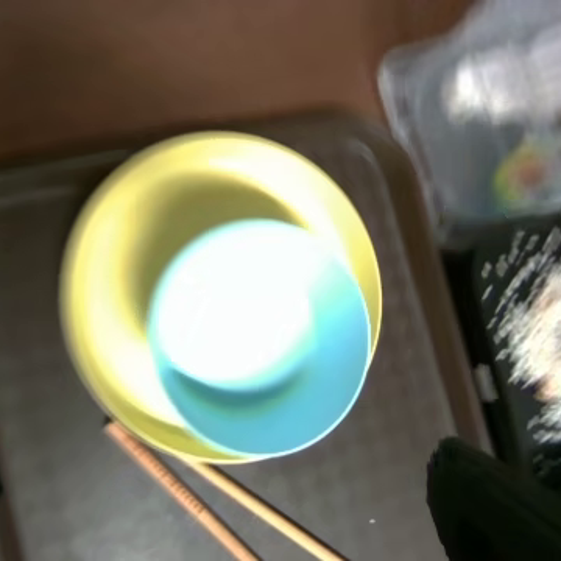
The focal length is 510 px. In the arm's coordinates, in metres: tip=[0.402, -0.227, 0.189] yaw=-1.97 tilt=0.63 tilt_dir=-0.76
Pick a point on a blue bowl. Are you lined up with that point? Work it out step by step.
Blue bowl: at (259, 328)
Where the gripper would land if lowered straight down: (122, 383)
Error right in the image ≈ 0.081 m
Error up in the image ≈ 0.032 m
Image right, in the arm's axes = (cos(yaw), sin(yaw)) = (cos(-1.97), sin(-1.97)) = (-0.389, -0.921)
Image up, in the arm's axes = (-sin(yaw), cos(yaw)) = (0.921, -0.389)
Move = error right * image right + error up * image up = 0.081 * (-0.389, -0.921) + 0.032 * (0.921, -0.389) = (-0.002, -0.087) m
New position = tip + move = (0.402, -0.227) + (-0.002, -0.087) = (0.400, -0.314) m
Distance to move = sqrt((-0.002)^2 + (-0.087)^2) = 0.087 m
Lined up (within 0.02 m)? 0.087 >= 0.02, so no
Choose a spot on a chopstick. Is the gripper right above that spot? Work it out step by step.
Chopstick: at (144, 458)
Where the gripper would land if lowered straight down: (122, 383)
Error right in the image ≈ 0.015 m
Error up in the image ≈ -0.043 m
Image right, in the arm's axes = (cos(yaw), sin(yaw)) = (cos(-1.97), sin(-1.97)) = (-0.389, -0.921)
Image up, in the arm's axes = (-sin(yaw), cos(yaw)) = (0.921, -0.389)
Move = error right * image right + error up * image up = 0.015 * (-0.389, -0.921) + (-0.043) * (0.921, -0.389) = (-0.045, 0.003) m
New position = tip + move = (0.402, -0.227) + (-0.045, 0.003) = (0.357, -0.224) m
Distance to move = sqrt((-0.045)^2 + 0.003^2) = 0.045 m
Lined up (within 0.02 m)? 0.045 >= 0.02, so no
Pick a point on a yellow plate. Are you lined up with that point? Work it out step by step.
Yellow plate: at (206, 179)
Where the gripper would land if lowered straight down: (122, 383)
Error right in the image ≈ 0.046 m
Error up in the image ≈ 0.119 m
Image right, in the arm's axes = (cos(yaw), sin(yaw)) = (cos(-1.97), sin(-1.97)) = (-0.389, -0.921)
Image up, in the arm's axes = (-sin(yaw), cos(yaw)) = (0.921, -0.389)
Move = error right * image right + error up * image up = 0.046 * (-0.389, -0.921) + 0.119 * (0.921, -0.389) = (0.092, -0.089) m
New position = tip + move = (0.402, -0.227) + (0.092, -0.089) = (0.494, -0.316) m
Distance to move = sqrt(0.092^2 + (-0.089)^2) = 0.128 m
Lined up (within 0.02 m)? 0.128 >= 0.02, so no
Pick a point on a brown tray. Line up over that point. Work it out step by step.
Brown tray: at (86, 511)
Where the gripper would land if lowered straight down: (122, 383)
Error right in the image ≈ -0.016 m
Error up in the image ≈ -0.070 m
Image right, in the arm's axes = (cos(yaw), sin(yaw)) = (cos(-1.97), sin(-1.97)) = (-0.389, -0.921)
Image up, in the arm's axes = (-sin(yaw), cos(yaw)) = (0.921, -0.389)
Move = error right * image right + error up * image up = -0.016 * (-0.389, -0.921) + (-0.070) * (0.921, -0.389) = (-0.058, 0.042) m
New position = tip + move = (0.402, -0.227) + (-0.058, 0.042) = (0.344, -0.185) m
Distance to move = sqrt((-0.058)^2 + 0.042^2) = 0.072 m
Lined up before moving (within 0.02 m)? 0.072 >= 0.02, so no
